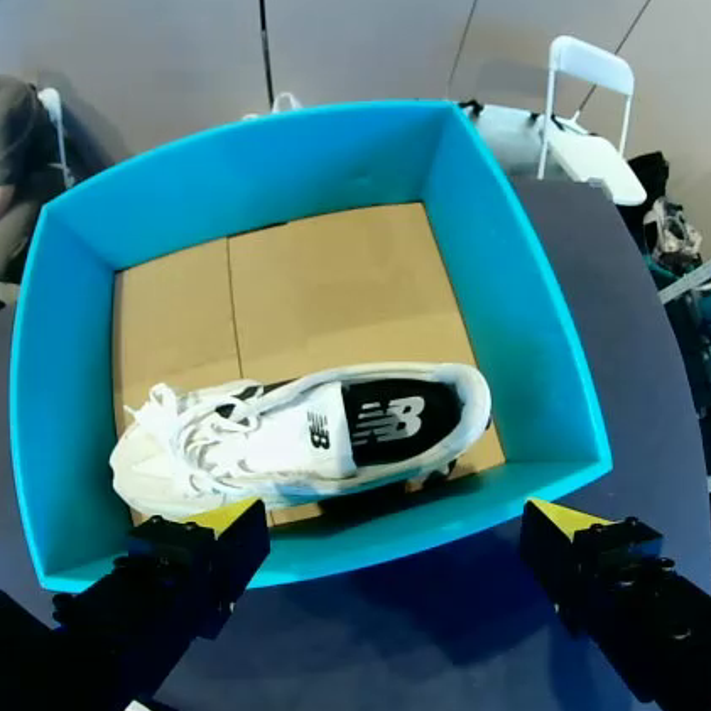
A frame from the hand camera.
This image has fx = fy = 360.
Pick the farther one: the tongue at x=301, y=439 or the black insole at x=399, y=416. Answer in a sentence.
In terms of distance to the camera, between the tongue at x=301, y=439 and the black insole at x=399, y=416 the larger belongs to the black insole.
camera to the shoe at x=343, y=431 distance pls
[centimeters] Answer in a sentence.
Seen from the camera, the shoe at x=343, y=431 lies at a depth of 18.7 cm.
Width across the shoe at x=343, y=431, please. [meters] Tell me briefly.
The shoe at x=343, y=431 is approximately 0.068 m in width.
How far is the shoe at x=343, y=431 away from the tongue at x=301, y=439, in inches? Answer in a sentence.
The segment joining the shoe at x=343, y=431 and the tongue at x=301, y=439 has a length of 1.0 in.
